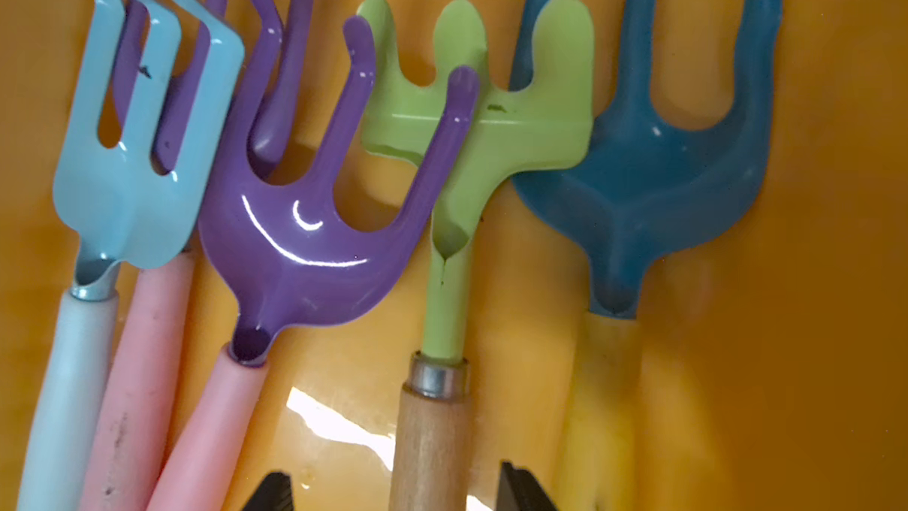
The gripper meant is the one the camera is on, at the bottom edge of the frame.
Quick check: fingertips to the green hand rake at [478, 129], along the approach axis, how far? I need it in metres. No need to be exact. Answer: About 0.08 metres.
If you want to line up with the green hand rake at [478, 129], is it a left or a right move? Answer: Right, no doubt.
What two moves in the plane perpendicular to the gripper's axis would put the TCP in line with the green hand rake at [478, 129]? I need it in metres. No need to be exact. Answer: Go 0.02 metres to the right and 0.04 metres up.
